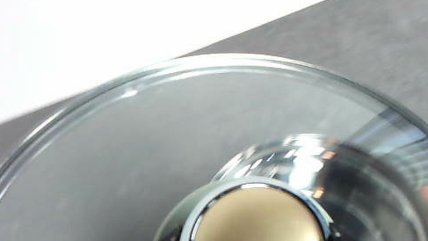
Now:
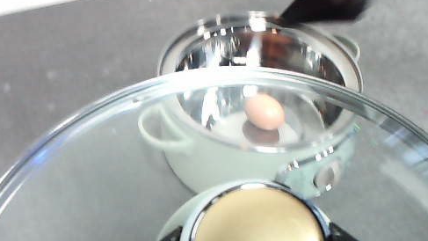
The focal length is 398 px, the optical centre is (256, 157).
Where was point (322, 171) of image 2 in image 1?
out of view
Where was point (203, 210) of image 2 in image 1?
moved
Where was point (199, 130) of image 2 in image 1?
out of view
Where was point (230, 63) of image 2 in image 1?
hidden
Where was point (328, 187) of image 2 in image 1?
out of view
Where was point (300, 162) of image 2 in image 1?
out of view
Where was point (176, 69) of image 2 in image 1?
hidden
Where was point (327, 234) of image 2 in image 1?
on the gripper
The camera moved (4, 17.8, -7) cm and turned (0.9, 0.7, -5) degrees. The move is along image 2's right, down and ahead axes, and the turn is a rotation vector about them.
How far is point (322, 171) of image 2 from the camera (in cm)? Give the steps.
Same point in image 1: out of view, so can't triangulate
Estimated depth ≈ 44.6 cm
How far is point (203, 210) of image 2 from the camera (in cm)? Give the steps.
Same point in image 1: it moved, so can't triangulate
Estimated depth ≈ 11.2 cm
